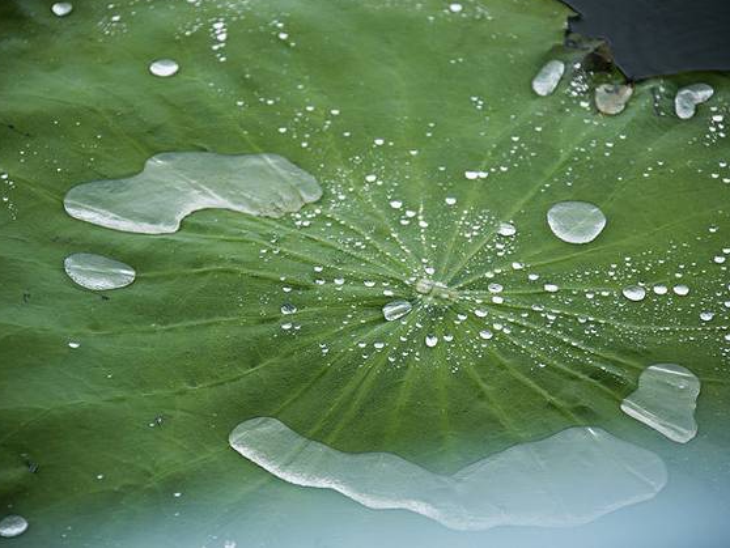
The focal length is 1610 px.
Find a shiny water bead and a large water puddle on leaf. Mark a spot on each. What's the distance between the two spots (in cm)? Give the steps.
Shiny water bead: at (98, 272), depth: about 63.5 cm
Large water puddle on leaf: at (476, 488), depth: about 58.4 cm
Difference in the image plane: about 16.5 cm
Depth difference = 63.5 - 58.4 = 5.1 cm
Distance = sqrt(difference in the image plane^2 + depth difference^2) = sqrt(16.5^2 + 5.1^2) = 17.3 cm
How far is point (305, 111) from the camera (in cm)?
71.1
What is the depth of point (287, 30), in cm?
75.2
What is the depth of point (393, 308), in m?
0.620
